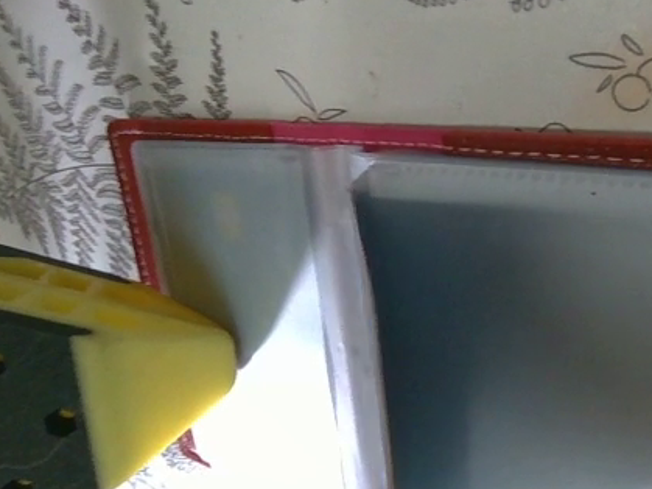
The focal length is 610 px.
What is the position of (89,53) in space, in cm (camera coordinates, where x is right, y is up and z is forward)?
(-6.1, 4.9, 16.8)

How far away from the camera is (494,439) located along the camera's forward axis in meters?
0.112

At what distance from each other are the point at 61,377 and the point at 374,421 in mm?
63

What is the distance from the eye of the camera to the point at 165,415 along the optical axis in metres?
0.136

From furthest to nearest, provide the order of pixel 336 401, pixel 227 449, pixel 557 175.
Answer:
pixel 227 449, pixel 336 401, pixel 557 175

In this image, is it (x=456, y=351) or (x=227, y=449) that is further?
(x=227, y=449)

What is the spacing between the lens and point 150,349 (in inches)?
5.20

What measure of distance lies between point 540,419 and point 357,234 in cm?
4.9

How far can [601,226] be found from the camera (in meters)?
0.087

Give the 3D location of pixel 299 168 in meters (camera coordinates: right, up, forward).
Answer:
(-0.005, 0.015, 0.125)

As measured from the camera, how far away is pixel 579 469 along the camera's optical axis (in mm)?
101

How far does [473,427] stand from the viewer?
0.114 metres

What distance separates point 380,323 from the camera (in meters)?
0.123

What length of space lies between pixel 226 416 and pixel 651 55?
14.4 cm

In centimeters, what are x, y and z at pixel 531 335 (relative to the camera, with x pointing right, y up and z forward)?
(3.5, -1.5, 10.0)

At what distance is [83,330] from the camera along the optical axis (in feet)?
0.411

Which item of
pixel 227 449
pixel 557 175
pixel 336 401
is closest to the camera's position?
pixel 557 175

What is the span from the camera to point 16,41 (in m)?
0.192

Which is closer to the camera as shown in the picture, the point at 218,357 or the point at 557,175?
the point at 557,175

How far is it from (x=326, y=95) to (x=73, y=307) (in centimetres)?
7.2

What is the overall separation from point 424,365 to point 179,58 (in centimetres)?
8.8

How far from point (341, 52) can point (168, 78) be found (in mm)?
54
